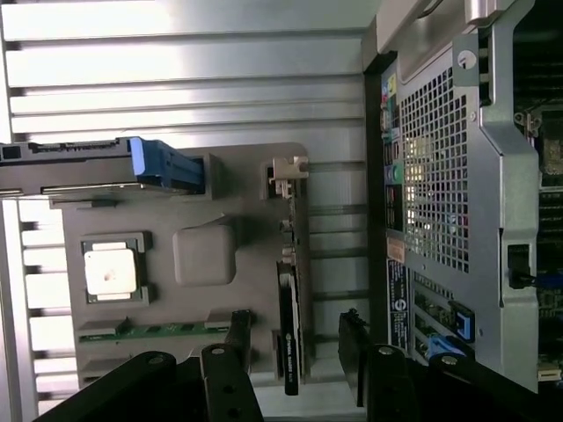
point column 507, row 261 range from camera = 0.152 m
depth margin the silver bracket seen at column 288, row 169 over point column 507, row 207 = 0.039 m
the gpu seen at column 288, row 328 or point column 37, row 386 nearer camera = the gpu seen at column 288, row 328
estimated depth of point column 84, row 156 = 0.156 m
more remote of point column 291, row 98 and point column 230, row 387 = point column 291, row 98
